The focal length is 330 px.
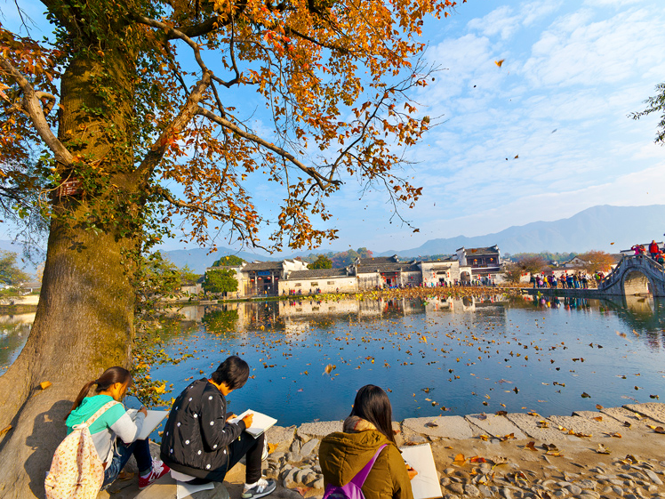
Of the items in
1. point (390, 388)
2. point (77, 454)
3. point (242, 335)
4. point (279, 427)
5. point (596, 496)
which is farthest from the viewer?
point (242, 335)

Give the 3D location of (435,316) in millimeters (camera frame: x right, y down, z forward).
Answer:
(7665, 5063, 24450)

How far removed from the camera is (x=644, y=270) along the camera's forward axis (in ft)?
103

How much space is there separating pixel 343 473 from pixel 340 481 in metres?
0.06

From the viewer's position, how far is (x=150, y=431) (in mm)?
3538

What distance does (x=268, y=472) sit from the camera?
14.0 feet

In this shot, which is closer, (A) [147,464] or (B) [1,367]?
(A) [147,464]

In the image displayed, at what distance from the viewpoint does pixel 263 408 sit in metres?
8.29

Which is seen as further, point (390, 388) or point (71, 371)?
point (390, 388)

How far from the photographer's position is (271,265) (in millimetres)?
66132

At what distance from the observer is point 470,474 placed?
13.1ft

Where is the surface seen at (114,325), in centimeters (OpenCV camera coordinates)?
(-277, 97, 405)

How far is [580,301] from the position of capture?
32.1 meters

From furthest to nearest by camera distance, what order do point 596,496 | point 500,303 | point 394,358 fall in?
point 500,303, point 394,358, point 596,496

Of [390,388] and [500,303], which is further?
[500,303]

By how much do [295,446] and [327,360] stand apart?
775cm

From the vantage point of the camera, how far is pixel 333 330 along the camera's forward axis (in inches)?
778

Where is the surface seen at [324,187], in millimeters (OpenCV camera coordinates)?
(-160, -1108, 5910)

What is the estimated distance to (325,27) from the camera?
21.2 ft

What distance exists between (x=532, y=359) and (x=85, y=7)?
14071mm

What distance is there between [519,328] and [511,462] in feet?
51.9

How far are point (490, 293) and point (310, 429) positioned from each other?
1791 inches

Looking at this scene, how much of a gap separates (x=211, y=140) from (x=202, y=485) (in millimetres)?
5953
